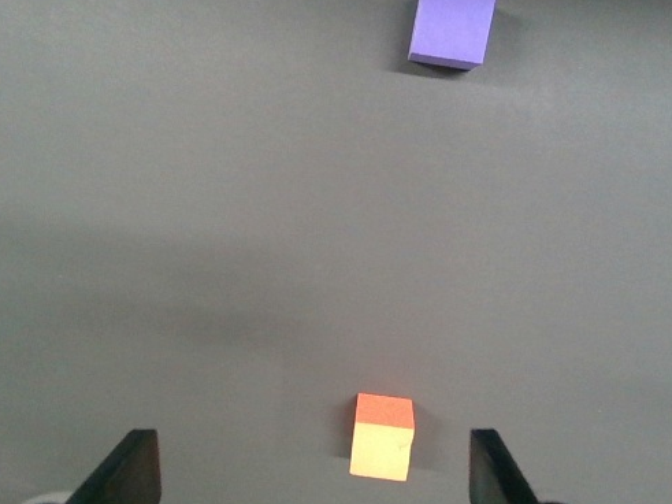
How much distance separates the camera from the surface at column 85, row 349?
It's roughly 60.6 cm from the lens.
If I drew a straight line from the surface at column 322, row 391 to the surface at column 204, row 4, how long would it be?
About 41.7 cm apart.
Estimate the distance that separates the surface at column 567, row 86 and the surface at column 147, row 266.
Somewhere around 46.4 cm.
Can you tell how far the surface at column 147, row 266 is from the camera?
It's 57.6 cm away.
